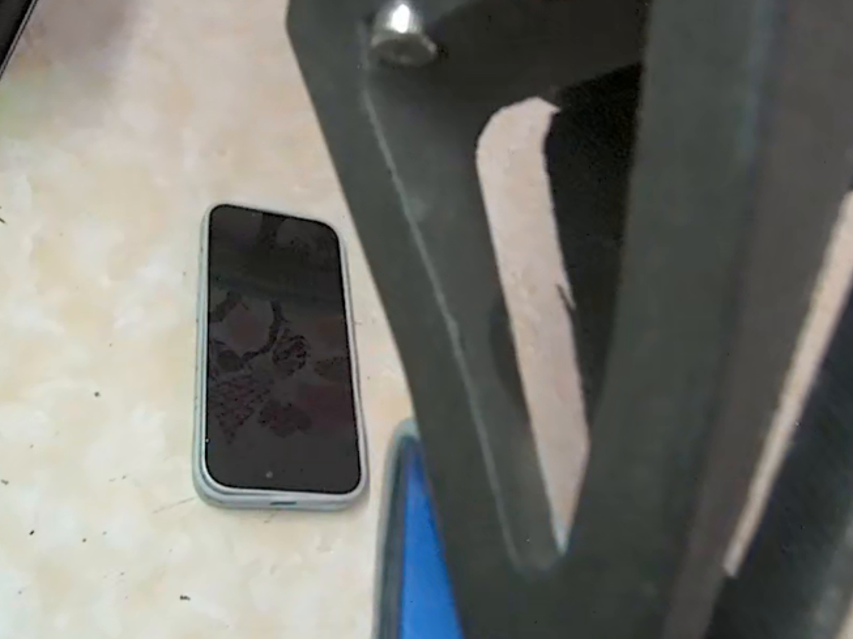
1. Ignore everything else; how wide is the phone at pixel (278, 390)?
7.2 cm
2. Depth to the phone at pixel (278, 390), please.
39.6 cm
